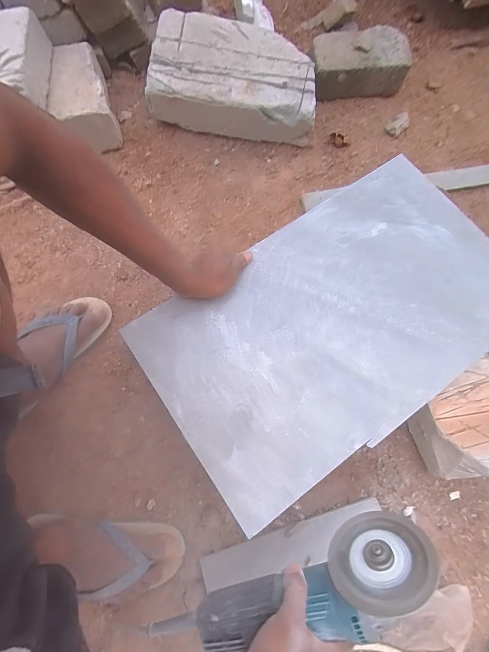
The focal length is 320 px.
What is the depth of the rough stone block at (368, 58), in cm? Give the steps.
Edges: (312, 58), (412, 58)
Real size ≈ 23.1 cm
Apparent size = 412 - 312 = 100 px
Depth = focal length · real size / apparent size = 320 · 23.1 / 100 = 73.9 cm
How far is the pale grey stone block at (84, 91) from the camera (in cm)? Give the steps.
Edges: (65, 44), (100, 153)
Real size ≈ 24.5 cm
Apparent size = √((100 - 65)² + (153 - 44)²) = 114 px
Depth = focal length · real size / apparent size = 320 · 24.5 / 114 = 68.8 cm
